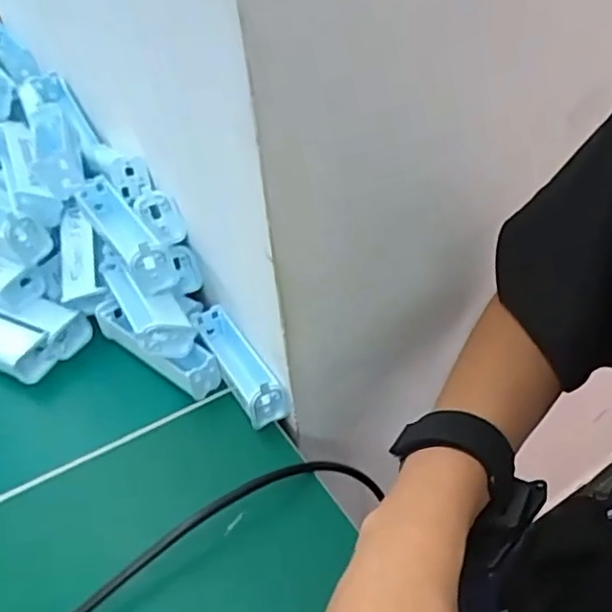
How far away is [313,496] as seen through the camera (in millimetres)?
397

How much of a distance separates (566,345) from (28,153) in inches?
18.04

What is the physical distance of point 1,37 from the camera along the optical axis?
0.821 meters

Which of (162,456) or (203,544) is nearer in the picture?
(203,544)

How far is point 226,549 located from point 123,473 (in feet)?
0.332

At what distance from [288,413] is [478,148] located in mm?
219

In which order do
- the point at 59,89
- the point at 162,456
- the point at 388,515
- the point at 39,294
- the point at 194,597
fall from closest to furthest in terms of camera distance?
the point at 388,515
the point at 194,597
the point at 162,456
the point at 39,294
the point at 59,89

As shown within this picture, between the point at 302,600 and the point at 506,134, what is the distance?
31.5cm

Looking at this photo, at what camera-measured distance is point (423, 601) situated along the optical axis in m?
0.233

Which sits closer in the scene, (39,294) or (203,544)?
(203,544)

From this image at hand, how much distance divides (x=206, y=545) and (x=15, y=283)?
25.1cm

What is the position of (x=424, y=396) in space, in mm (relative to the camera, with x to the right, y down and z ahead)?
(98, 75, 492)

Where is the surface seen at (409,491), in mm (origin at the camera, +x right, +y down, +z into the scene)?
(50, 90, 284)

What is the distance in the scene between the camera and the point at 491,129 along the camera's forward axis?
0.367 metres

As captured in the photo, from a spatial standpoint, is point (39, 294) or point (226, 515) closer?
point (226, 515)

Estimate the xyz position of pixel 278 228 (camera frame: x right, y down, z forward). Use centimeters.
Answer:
(-1.2, -3.9, 34.5)

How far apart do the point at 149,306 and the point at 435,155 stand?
22.3cm

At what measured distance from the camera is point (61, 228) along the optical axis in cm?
52.8

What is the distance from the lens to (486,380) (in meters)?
0.331

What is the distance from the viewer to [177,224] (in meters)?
0.488

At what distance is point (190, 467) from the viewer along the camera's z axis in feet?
1.483

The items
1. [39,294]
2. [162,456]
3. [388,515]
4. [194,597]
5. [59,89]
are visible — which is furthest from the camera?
[59,89]

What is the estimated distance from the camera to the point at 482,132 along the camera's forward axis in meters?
0.366
